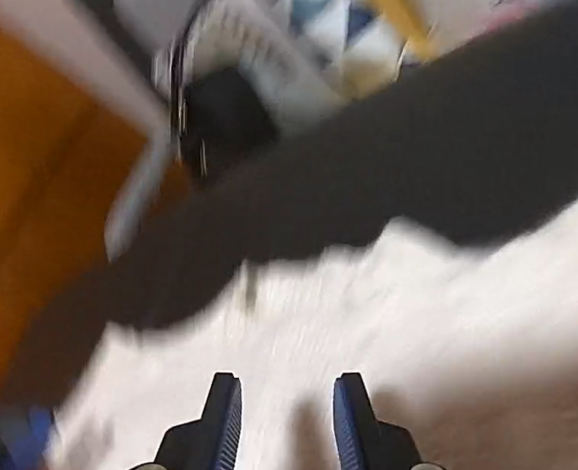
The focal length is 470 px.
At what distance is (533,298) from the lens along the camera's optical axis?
182 mm

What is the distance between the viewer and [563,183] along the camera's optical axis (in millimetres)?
202

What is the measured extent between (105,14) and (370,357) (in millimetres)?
1191

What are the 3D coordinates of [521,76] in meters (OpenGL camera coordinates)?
(0.148, 0.103, -0.263)

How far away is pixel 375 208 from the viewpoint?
0.983 feet

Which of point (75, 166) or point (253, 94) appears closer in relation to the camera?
point (253, 94)

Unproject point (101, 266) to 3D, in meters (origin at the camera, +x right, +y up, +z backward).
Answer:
(-0.316, -0.050, -0.747)

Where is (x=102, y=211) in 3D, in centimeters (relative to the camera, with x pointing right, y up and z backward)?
(-58.7, 7.9, -139.8)

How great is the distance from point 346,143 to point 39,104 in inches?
52.19

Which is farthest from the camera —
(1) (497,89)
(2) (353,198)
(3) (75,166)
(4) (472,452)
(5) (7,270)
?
(3) (75,166)

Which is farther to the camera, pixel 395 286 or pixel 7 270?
pixel 7 270

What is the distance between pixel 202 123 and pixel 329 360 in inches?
26.76

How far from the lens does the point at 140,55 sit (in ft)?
3.660

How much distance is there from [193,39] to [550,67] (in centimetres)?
77.1

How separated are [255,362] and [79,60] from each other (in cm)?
149.1

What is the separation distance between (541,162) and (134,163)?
4.897 feet

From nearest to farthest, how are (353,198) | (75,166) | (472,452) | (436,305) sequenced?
(472,452), (436,305), (353,198), (75,166)

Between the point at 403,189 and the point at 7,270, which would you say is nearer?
the point at 403,189

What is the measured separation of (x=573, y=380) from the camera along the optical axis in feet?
0.480

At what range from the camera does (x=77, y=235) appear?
131.1 centimetres

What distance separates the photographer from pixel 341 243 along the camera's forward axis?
1.001 feet

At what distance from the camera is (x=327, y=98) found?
2.681 feet

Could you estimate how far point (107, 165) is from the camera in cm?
145.6
